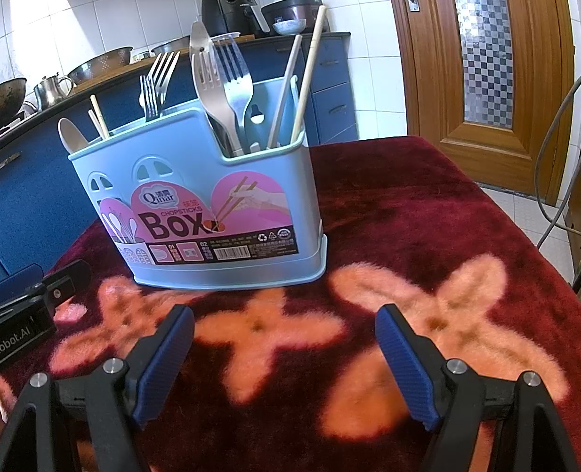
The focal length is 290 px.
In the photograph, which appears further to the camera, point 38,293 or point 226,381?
point 226,381

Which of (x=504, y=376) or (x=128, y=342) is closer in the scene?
(x=504, y=376)

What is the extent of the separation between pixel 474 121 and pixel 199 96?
1410 millimetres

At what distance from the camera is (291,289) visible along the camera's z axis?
0.692ft

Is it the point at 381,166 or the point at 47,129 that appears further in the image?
the point at 47,129

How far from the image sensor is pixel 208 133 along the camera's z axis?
155 millimetres

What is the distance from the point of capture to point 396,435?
0.106 metres

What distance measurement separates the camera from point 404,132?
1388 mm

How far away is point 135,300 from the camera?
0.748 feet

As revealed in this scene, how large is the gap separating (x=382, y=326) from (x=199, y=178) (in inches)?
5.32

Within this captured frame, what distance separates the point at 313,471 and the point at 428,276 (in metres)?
0.152

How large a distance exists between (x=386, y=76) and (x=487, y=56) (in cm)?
54.6

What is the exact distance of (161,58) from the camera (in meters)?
0.207

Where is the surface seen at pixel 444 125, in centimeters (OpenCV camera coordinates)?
(77.2, -54.7, 121.9)

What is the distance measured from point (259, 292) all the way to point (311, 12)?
138.5 cm

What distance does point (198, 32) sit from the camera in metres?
0.175

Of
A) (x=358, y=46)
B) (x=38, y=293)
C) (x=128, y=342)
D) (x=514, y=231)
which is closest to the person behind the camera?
(x=38, y=293)

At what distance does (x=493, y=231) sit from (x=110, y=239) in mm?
452

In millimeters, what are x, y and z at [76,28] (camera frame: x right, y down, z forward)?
(-838, -820, 670)

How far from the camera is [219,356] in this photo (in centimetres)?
16.8

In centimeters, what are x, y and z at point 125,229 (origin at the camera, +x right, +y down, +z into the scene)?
(-13.5, -0.5, 21.0)

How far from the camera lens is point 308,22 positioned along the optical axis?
1.076 metres

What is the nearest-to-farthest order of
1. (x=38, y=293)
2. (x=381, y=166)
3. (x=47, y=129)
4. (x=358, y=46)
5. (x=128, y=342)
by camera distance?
1. (x=38, y=293)
2. (x=128, y=342)
3. (x=381, y=166)
4. (x=47, y=129)
5. (x=358, y=46)
